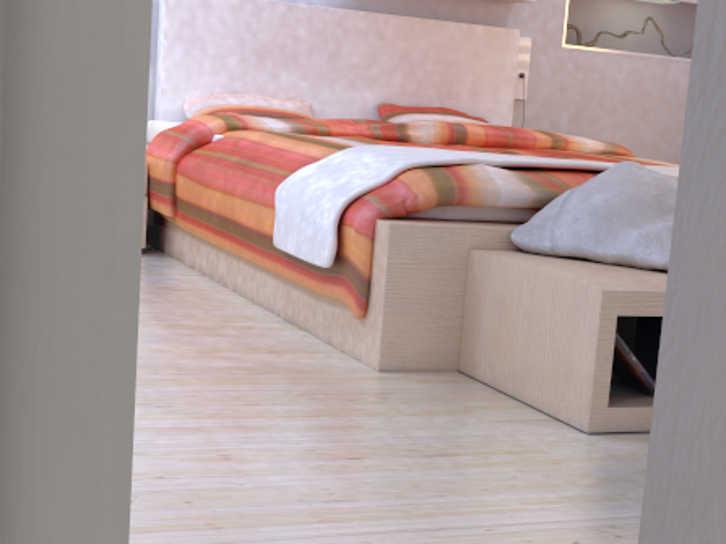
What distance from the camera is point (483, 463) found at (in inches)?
105

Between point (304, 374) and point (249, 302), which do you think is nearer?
point (304, 374)

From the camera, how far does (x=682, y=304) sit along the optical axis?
0.90 metres

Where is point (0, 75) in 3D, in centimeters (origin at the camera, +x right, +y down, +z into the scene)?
(-28, -15, 115)

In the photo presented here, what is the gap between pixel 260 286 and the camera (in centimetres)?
435

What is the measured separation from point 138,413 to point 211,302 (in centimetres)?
148

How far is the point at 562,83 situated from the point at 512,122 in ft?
1.06

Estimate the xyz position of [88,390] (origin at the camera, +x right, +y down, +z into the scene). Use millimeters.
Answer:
(-155, 68, 836)

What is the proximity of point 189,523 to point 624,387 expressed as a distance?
1331mm

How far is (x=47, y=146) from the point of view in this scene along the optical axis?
0.97 m

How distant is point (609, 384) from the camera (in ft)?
9.71

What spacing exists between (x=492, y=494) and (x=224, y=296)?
216cm

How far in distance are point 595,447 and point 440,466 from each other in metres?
0.40

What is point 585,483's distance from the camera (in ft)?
8.43

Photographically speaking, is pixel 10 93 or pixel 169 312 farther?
pixel 169 312

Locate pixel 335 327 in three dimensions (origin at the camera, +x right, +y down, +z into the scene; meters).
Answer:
(-0.07, 0.14, 3.75)

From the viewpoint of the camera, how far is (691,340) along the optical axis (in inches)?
34.9

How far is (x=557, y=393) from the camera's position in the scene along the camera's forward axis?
308cm

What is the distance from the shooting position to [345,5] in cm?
650

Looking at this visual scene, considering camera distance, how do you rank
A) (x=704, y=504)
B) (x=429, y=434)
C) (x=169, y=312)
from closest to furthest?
1. (x=704, y=504)
2. (x=429, y=434)
3. (x=169, y=312)

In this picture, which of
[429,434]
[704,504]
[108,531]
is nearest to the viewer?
[108,531]

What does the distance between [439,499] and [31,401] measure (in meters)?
1.46

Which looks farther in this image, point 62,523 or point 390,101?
point 390,101
